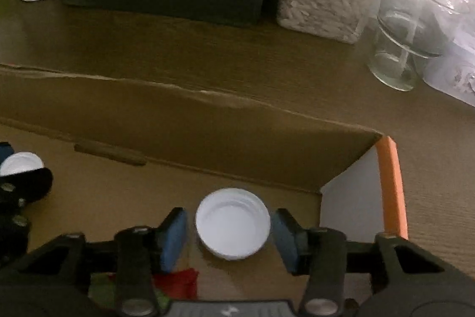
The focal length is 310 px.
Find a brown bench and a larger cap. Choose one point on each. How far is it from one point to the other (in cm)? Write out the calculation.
Brown bench: pixel (462, 174), depth ~ 22.6 cm
Larger cap: pixel (232, 225), depth ~ 16.9 cm
Gap in the image plane ~ 20.8 cm
Depth gap = 22.6 - 16.9 = 5.7 cm
Distance = sqrt(gap in the image plane**2 + depth gap**2) = sqrt(20.8**2 + 5.7**2) = 21.6 cm
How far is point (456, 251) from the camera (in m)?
0.182
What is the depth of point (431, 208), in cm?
20.4
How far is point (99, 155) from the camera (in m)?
0.210
